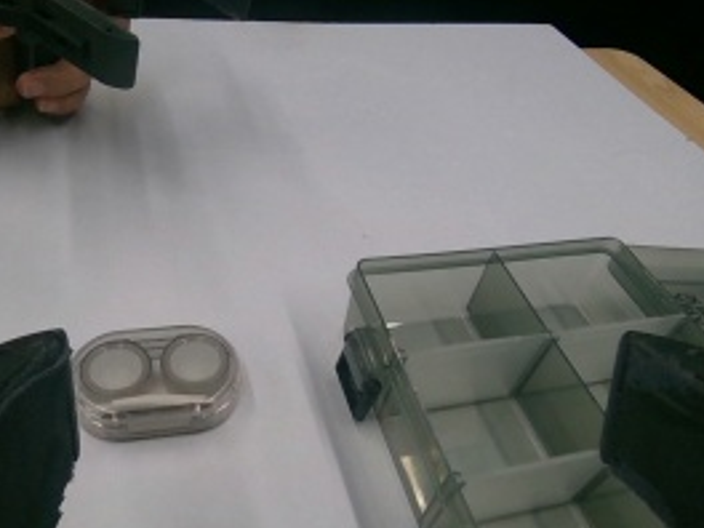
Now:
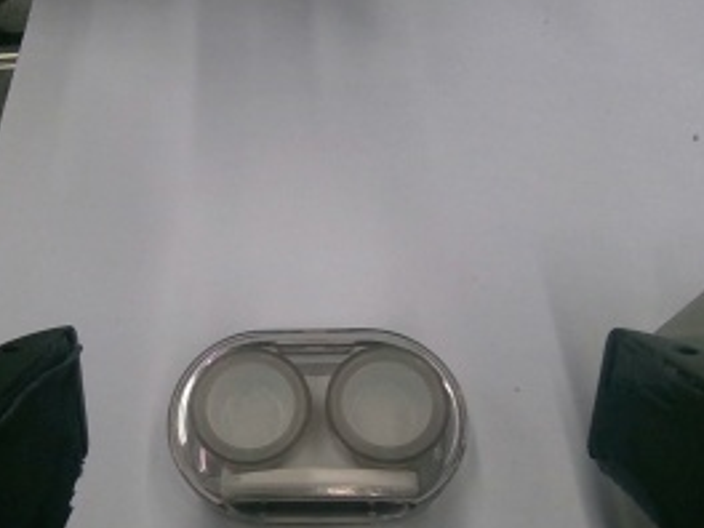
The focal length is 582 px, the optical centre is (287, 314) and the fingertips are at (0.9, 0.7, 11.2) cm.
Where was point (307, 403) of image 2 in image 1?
[149, 365]
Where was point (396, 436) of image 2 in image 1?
[201, 375]
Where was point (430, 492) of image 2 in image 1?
[222, 401]
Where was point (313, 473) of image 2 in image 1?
[155, 397]
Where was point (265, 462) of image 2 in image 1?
[126, 394]
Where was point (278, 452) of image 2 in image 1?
[133, 389]
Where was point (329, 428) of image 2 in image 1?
[163, 376]
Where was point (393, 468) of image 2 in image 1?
[200, 393]
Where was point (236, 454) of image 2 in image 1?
[108, 392]
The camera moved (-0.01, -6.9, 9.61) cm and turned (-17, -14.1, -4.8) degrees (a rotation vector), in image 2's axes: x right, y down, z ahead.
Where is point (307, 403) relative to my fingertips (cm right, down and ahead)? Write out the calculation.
Same point in image 1: (149, 365)
Lens distortion: small
With the camera's turn undone = (149, 365) rotated by (17, 14.1, 4.8) degrees = (298, 185)
Shift in y = 185 - 403 = -218 px
Pixels from centre = 185 - 314 = -129 px
Depth = (focal length * move down - pixels from centre * move ahead) / shift = (582 * (-6.9) - (-129) * 9.61) / (-218) = (-4015.8 - (-1239.69)) / (-218) = -2776.11 / (-218) = 12.7 cm
Right of the camera = (x - centre x) * depth / focal length = (307 - 287) * 12.7 / 582 = 0.4 cm
Down from the camera = (y - centre y) * depth / focal length = (403 - 314) * 12.7 / 582 = 1.9 cm
Offset = (right, down, depth) - fingertips = (0.4, 1.9, 12.7) - (0.9, 0.7, 11.2) = (-0.5, 1.2, 1.5) cm
Between the fingers? maybe
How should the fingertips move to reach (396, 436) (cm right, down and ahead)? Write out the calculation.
Same point in image 1: (201, 375)
Lens distortion: small
With the camera's turn undone = (201, 375) rotated by (17, 14.1, 4.8) degrees = (348, 199)
Shift in y = 199 - 436 = -237 px
Pixels from centre = 199 - 314 = -115 px
Depth = (focal length * move down - pixels from centre * move ahead) / shift = (582 * (-6.9) - (-115) * 9.61) / (-237) = (-4015.8 - (-1105.15)) / (-237) = -2910.65 / (-237) = 12.3 cm
Right of the camera = (x - centre x) * depth / focal length = (396 - 287) * 12.3 / 582 = 2.3 cm
Down from the camera = (y - centre y) * depth / focal length = (436 - 314) * 12.3 / 582 = 2.6 cm
Offset = (right, down, depth) - fingertips = (2.3, 2.6, 12.3) - (0.9, 0.7, 11.2) = (1.4, 1.9, 1.1) cm
Between the fingers? no
